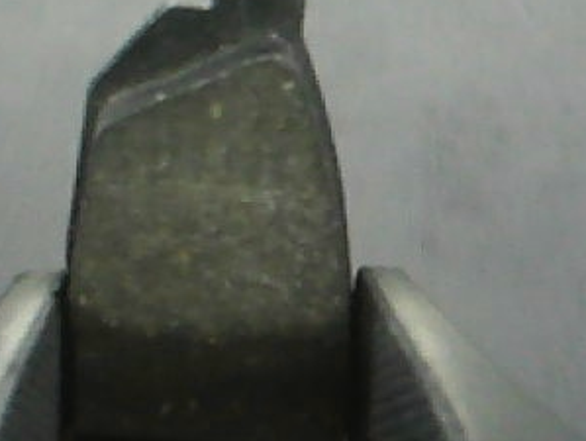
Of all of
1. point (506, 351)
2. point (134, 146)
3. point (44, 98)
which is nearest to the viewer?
point (134, 146)

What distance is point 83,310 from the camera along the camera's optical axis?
11.4 cm

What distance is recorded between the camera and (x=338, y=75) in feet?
1.590

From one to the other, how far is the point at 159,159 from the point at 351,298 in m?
0.029

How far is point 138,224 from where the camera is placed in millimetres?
114

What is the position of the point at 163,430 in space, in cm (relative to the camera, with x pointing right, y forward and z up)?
(-1.6, 11.9, -2.5)

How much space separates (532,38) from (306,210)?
41.9cm

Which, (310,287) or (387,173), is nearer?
(310,287)

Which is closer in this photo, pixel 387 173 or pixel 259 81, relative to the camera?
pixel 259 81

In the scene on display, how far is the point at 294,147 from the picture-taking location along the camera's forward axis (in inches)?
4.58

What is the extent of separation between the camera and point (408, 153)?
450 mm

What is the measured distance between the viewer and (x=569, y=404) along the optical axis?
0.371 meters

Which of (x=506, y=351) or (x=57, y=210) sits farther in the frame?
(x=57, y=210)

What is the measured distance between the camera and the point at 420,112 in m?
0.467

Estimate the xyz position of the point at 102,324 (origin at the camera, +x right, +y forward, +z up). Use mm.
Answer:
(-22, 115, -12)

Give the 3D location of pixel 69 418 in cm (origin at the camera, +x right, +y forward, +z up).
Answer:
(-2.6, 11.7, -2.3)

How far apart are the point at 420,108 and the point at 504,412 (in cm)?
38.9

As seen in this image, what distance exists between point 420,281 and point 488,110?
0.110m

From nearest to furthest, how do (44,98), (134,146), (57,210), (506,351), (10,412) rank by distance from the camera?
(10,412) < (134,146) < (506,351) < (57,210) < (44,98)

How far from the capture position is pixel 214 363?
0.386 feet

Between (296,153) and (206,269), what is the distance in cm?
1.7

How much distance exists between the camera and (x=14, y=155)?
1.455 feet
